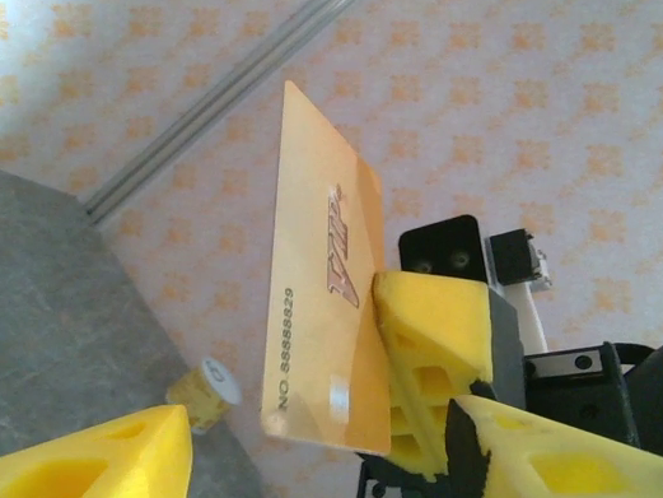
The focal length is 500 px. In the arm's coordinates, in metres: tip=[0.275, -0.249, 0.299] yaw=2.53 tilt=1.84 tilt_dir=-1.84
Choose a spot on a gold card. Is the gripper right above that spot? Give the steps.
Gold card: at (325, 396)
Where the gripper would land: (305, 439)
Offset right in the image ≈ -0.001 m
Offset up in the image ≈ 0.013 m
Image right, in the arm's axes = (cos(yaw), sin(yaw)) = (cos(2.53), sin(2.53)) = (-0.819, 0.574)
Image up, in the arm's axes = (-sin(yaw), cos(yaw)) = (-0.574, -0.819)
Move = offset right × image right + offset up × image up = -0.001 × (-0.819, 0.574) + 0.013 × (-0.574, -0.819) = (-0.007, -0.011) m
Goal = tip + move = (0.275, -0.249) + (-0.007, -0.011) = (0.268, -0.260) m
Distance to move = √((-0.007)² + (-0.011)²) = 0.013 m
Lined up (within 0.02 m)? 0.013 < 0.02, so yes
